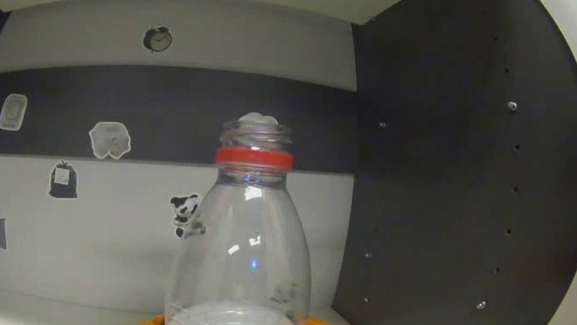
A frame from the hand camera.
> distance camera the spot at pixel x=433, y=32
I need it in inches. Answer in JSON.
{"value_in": 8.2}
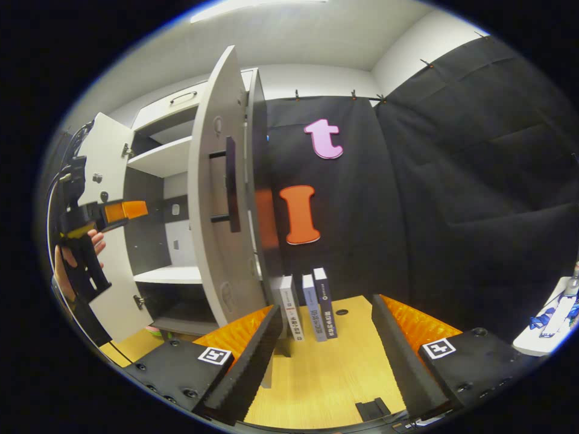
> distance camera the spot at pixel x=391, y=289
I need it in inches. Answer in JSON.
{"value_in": 34.6}
